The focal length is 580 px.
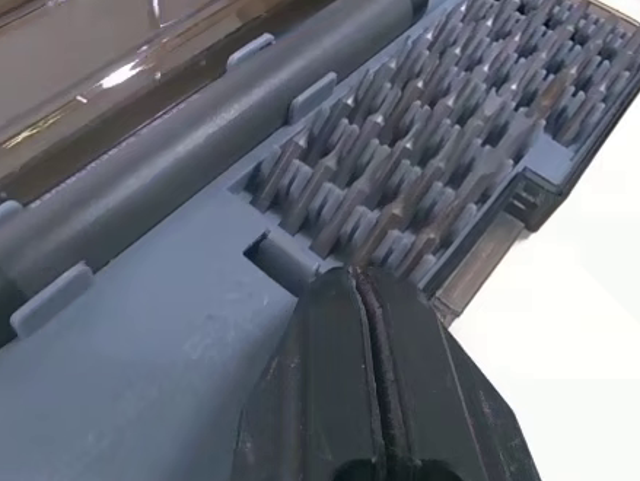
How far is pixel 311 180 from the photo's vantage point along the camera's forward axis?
12.8cm

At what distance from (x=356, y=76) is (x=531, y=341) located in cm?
8.2

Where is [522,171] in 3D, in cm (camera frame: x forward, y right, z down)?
(14.9, 5.2, -1.8)

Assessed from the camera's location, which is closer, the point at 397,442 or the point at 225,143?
the point at 397,442

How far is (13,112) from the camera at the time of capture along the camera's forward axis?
5.50 inches

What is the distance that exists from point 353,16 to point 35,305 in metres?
0.111

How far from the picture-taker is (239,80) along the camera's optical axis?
137mm

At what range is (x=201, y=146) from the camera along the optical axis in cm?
12.6

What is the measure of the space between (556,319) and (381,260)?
0.039 meters

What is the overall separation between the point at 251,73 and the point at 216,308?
0.203ft

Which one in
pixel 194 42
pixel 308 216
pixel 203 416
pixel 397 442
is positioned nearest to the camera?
pixel 397 442

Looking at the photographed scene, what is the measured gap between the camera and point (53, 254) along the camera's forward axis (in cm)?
10.4

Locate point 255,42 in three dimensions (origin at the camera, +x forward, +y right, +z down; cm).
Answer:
(15.1, -1.7, -5.2)

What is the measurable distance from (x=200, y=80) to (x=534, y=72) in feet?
0.312

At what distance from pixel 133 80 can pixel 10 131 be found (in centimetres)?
3.4

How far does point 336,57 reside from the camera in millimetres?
151

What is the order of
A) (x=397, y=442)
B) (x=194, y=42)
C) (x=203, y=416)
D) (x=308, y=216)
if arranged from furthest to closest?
(x=194, y=42) > (x=308, y=216) > (x=203, y=416) > (x=397, y=442)

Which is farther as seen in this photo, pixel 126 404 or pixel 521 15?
pixel 521 15

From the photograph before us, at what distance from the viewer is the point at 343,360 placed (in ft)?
0.226

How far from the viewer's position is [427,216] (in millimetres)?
132

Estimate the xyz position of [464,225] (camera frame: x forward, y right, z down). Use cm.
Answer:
(13.4, 3.3, -0.3)

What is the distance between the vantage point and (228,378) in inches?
3.90

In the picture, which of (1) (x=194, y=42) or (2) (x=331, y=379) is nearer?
(2) (x=331, y=379)
